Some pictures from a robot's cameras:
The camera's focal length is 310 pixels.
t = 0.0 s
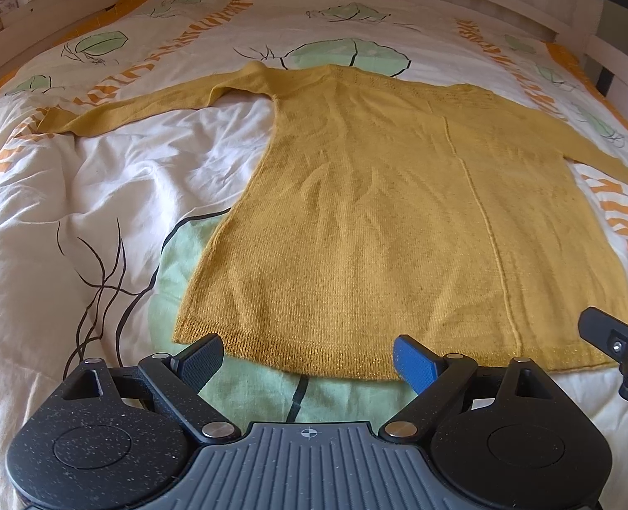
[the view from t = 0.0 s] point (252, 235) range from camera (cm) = 21
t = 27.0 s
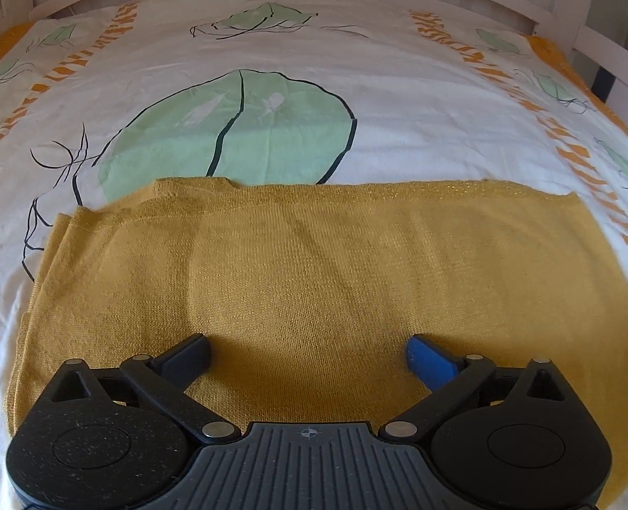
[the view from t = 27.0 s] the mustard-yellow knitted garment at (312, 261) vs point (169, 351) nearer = point (169, 351)
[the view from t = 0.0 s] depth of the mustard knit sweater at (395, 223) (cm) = 22
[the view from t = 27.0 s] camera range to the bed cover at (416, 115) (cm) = 25
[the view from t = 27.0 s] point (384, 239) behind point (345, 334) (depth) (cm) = 3
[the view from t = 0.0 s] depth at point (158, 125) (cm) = 31
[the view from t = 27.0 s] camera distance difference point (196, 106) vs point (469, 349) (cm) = 14
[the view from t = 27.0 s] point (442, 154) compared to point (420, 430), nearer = point (420, 430)
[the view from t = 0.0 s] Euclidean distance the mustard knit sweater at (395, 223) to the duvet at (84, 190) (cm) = 30
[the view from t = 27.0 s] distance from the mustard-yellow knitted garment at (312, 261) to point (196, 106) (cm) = 21
